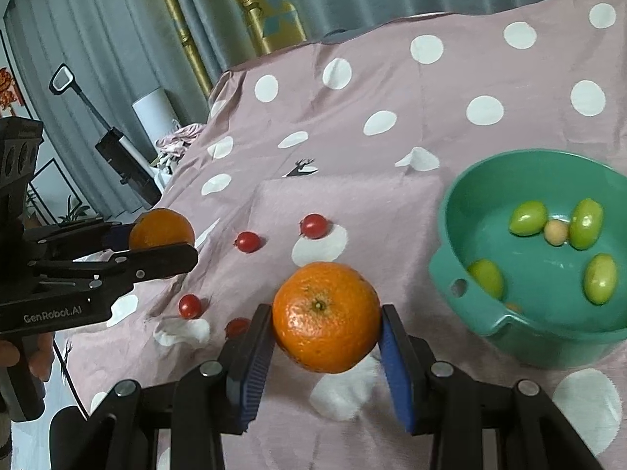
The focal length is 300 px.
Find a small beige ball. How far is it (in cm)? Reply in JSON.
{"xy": [555, 232], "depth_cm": 22.1}
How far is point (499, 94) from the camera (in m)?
0.422
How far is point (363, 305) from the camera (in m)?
0.103
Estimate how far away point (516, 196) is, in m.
0.256
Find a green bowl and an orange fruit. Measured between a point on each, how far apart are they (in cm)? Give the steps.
Green bowl: pixel (560, 331), depth: about 11.1 cm
Orange fruit: pixel (326, 313), depth: about 9.9 cm
Difference in the image plane: about 12.0 cm
Depth difference = 11.1 - 9.9 = 1.2 cm
Straight-line distance = sqrt(difference in the image plane^2 + depth difference^2) = sqrt(12.0^2 + 1.2^2) = 12.1 cm
